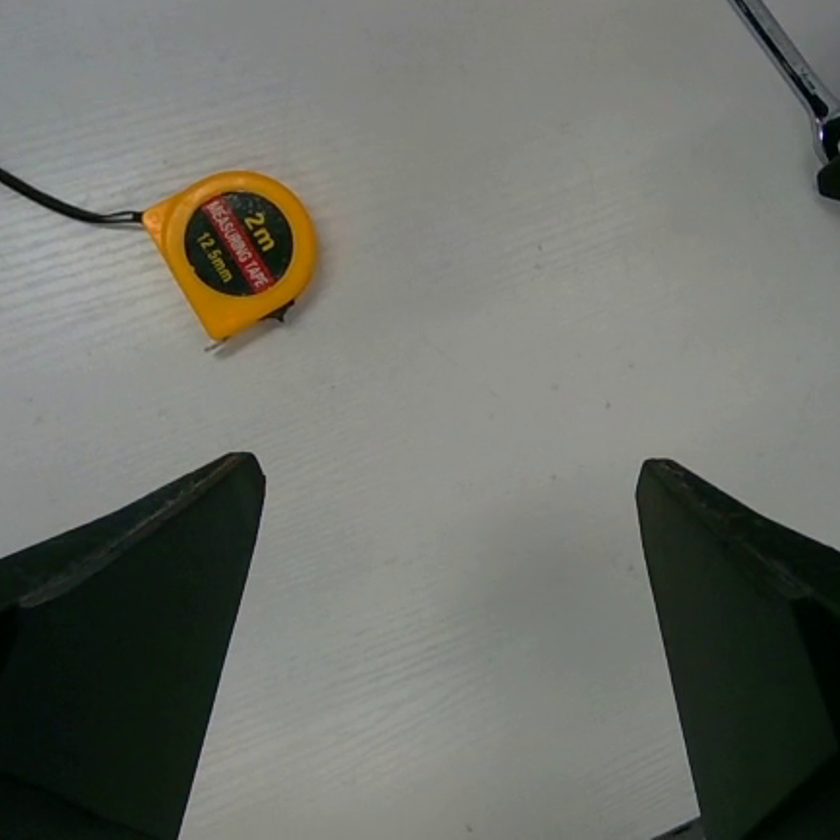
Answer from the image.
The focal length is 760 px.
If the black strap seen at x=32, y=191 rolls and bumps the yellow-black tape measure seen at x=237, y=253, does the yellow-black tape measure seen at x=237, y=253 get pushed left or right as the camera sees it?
Right
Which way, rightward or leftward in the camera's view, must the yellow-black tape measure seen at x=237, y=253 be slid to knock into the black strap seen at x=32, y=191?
Leftward
